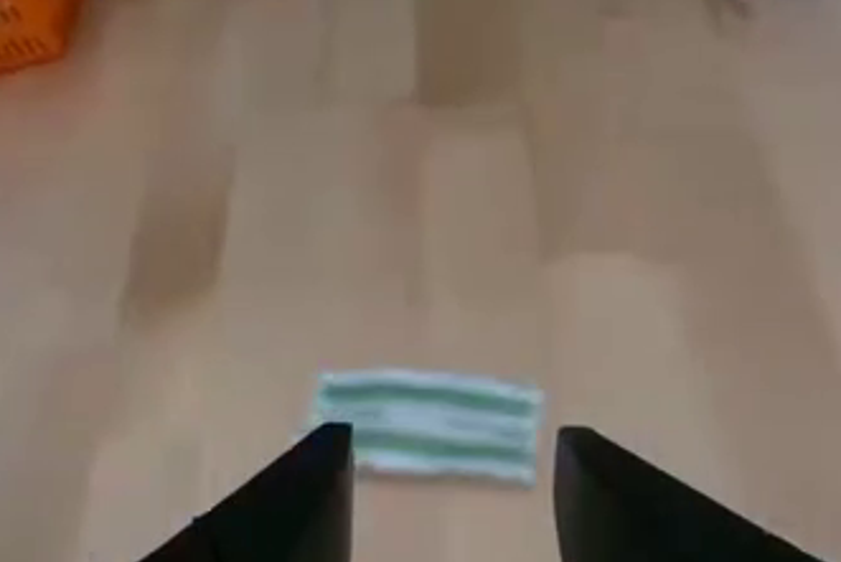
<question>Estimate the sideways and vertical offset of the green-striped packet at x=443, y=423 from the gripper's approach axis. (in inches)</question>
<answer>right 0.5 / down 3.2</answer>
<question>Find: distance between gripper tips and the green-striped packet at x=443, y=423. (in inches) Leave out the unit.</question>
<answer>7.5</answer>
